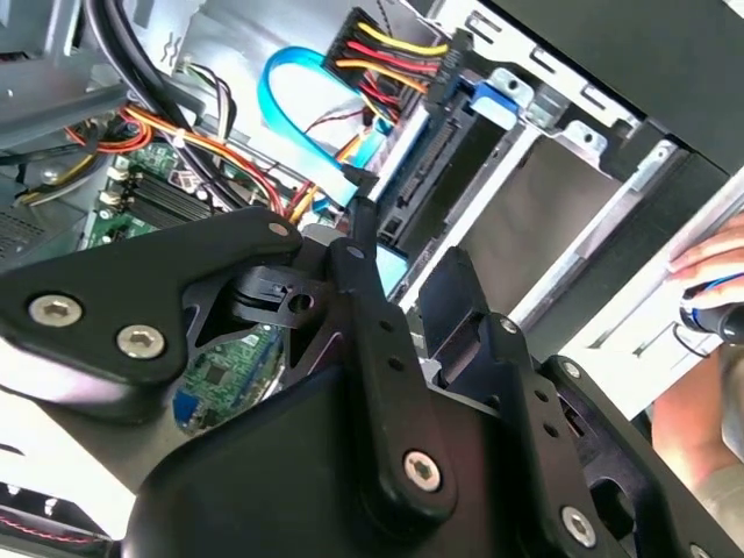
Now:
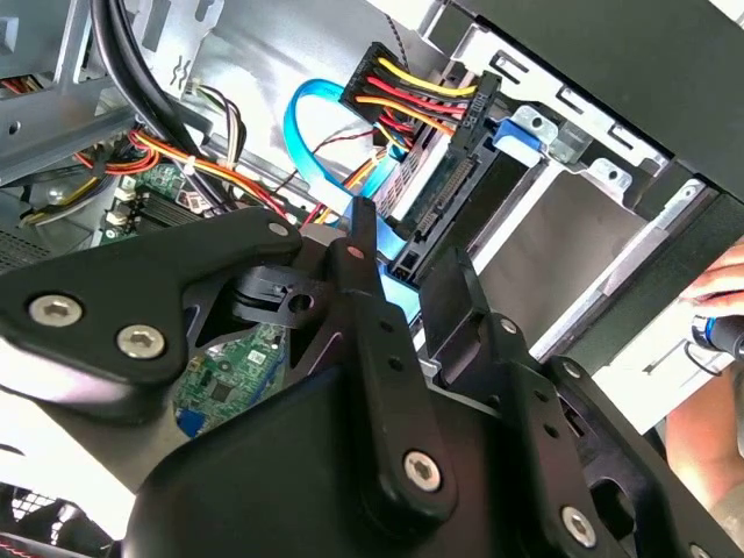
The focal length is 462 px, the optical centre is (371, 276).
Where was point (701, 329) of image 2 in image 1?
[689, 311]
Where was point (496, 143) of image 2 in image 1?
[474, 105]
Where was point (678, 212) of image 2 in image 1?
[651, 173]
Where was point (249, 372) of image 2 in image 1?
[242, 354]
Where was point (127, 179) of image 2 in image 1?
[120, 159]
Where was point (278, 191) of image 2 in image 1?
[269, 171]
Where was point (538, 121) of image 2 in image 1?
[514, 84]
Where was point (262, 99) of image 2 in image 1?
[253, 80]
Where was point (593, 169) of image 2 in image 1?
[569, 132]
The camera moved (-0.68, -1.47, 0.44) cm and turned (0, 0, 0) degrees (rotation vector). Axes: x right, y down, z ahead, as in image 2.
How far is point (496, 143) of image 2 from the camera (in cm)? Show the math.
Same point in image 1: (474, 105)
Lens distortion: small
Corrected for the turn = (474, 105) rotated by (0, 0, 0) degrees = (474, 105)
Disparity in y = 105 − 143 = -38 px
Pixels from centre = 105 − 276 = -171 px
Depth = (focal length × move down − pixels from centre × move ahead) ÷ disparity = (462 × (-1.47) − (-171) × 0.44) ÷ (-38) = (-679.14 − (-75.24)) ÷ (-38) = -603.9 ÷ (-38) = 15.9 cm
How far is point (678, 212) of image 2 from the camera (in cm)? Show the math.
Same point in image 1: (651, 173)
Lens distortion: small
Corrected for the turn = (651, 173) rotated by (0, 0, 0) degrees = (651, 173)
Disparity in y = 173 − 212 = -39 px
Pixels from centre = 173 − 276 = -103 px
Depth = (focal length × move down − pixels from centre × move ahead) ÷ disparity = (462 × (-1.47) − (-103) × 0.44) ÷ (-39) = (-679.14 − (-45.32)) ÷ (-39) = -633.82 ÷ (-39) = 16.3 cm
